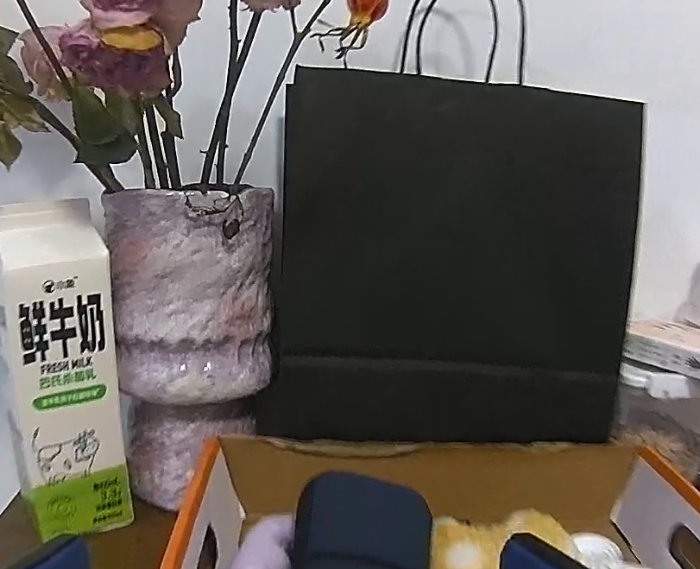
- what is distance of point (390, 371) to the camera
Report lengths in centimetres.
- Depth: 44.5 centimetres.
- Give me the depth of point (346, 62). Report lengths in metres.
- Roughly 0.518 metres.
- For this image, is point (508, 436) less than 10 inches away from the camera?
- No.
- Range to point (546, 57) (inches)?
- 20.8 inches.
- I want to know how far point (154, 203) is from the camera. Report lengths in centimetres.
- Estimated at 40.2 centimetres.
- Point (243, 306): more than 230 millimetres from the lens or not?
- Yes.
